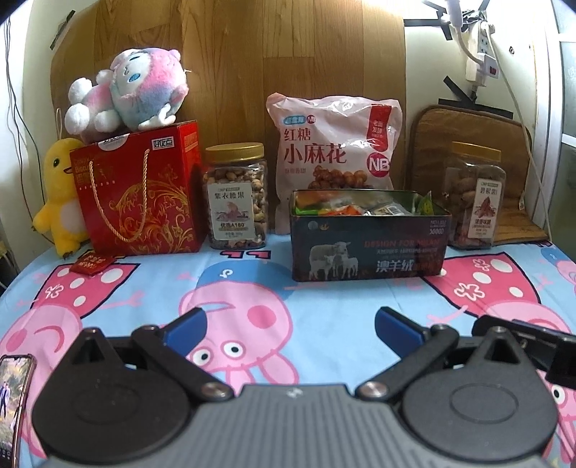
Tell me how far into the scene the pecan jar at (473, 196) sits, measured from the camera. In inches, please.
13.4
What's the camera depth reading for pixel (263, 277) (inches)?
13.1
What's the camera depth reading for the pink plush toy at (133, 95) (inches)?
11.2
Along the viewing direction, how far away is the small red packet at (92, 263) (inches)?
13.7
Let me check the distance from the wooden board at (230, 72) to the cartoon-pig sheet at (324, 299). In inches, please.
15.9
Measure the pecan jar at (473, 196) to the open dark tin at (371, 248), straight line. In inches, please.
8.1
